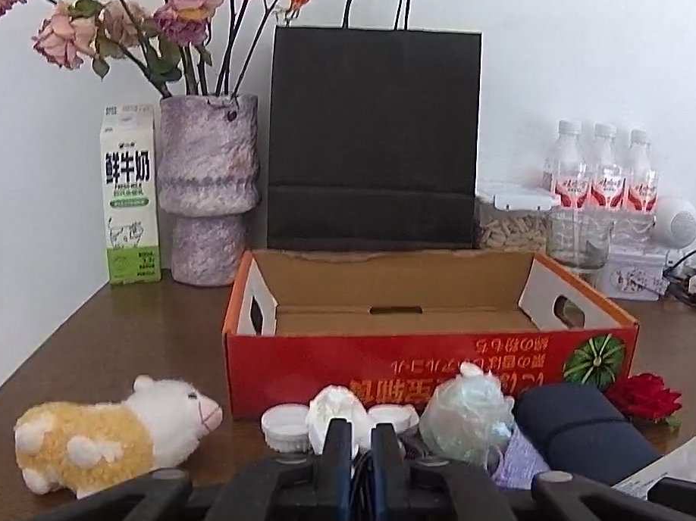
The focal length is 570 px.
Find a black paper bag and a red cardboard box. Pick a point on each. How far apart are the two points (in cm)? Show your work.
Black paper bag: pixel (373, 114), depth ≈ 65.9 cm
Red cardboard box: pixel (289, 302), depth ≈ 62.2 cm
Offset in the image plane ≈ 24.4 cm
Depth offset = 65.9 − 62.2 = 3.7 cm
Total distance = √(offset in the image plane² + depth offset²) = √(24.4² + 3.7²) = 24.7 cm
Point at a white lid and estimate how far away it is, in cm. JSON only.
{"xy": [503, 196], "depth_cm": 68.9}
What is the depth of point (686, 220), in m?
0.756
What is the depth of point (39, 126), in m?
0.734
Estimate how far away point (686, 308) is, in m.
0.680
